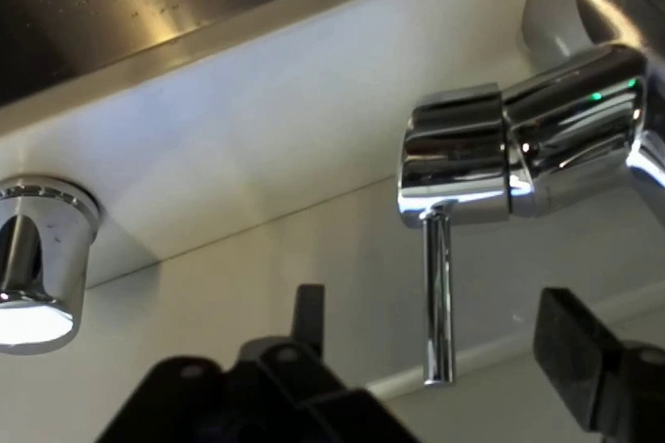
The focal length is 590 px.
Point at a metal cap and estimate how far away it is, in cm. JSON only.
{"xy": [40, 214], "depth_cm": 23.8}
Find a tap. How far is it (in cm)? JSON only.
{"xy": [661, 109], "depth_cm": 18.2}
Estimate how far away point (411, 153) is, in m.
0.201
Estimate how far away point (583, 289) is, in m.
0.236
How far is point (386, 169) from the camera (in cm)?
28.7
